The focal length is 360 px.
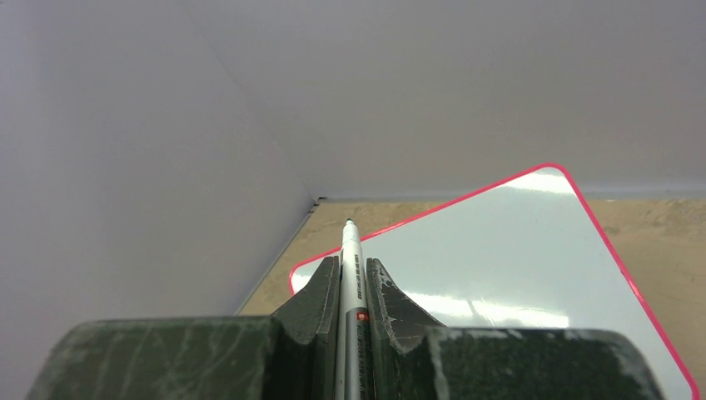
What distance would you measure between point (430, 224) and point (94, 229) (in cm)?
62.5

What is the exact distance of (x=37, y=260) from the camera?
0.612 m

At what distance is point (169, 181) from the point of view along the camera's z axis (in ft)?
2.568

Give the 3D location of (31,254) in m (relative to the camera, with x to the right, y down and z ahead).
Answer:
(-0.557, 0.084, 0.605)

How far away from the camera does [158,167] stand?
76.6 cm

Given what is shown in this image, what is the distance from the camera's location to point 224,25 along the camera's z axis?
0.782 meters

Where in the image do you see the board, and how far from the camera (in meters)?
(499, 251), 0.459 meters

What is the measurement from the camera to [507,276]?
44.7 centimetres

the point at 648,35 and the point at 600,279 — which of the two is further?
the point at 648,35

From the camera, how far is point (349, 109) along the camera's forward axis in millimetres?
787

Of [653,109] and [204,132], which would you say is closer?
[653,109]

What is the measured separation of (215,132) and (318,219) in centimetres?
34.2

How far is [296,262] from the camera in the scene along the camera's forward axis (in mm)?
895

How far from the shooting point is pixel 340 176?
97.1 cm

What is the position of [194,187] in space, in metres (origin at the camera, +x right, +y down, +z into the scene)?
(-0.380, -0.039, 0.827)

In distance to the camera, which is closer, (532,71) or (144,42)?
(532,71)

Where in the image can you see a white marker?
(350, 237)

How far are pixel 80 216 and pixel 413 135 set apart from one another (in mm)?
656

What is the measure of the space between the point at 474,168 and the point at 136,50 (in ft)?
2.406
